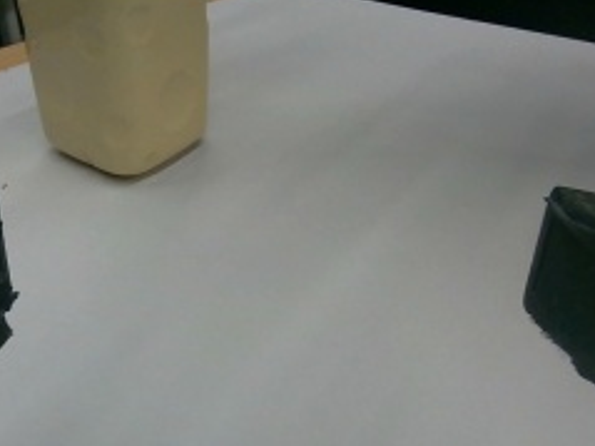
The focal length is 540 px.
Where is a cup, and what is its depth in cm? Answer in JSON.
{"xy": [115, 66], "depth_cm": 26.6}
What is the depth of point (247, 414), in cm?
19.4
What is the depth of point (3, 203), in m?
0.29
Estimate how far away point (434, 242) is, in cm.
27.8
